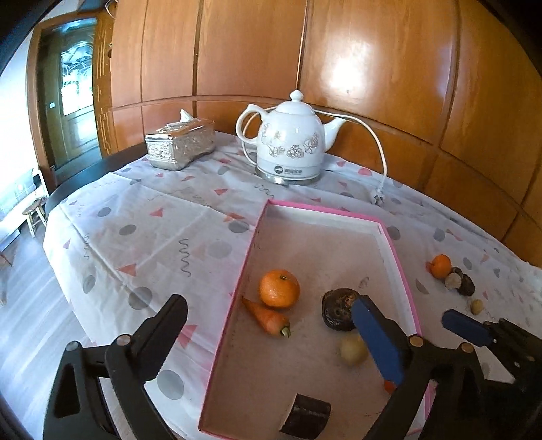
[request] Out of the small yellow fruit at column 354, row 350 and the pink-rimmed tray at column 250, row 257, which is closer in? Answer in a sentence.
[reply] The small yellow fruit is nearer.
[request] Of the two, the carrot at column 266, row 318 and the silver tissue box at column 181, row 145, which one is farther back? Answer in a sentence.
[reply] I'd go with the silver tissue box.
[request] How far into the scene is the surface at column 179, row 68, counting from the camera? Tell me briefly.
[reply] Around 51.7 cm.
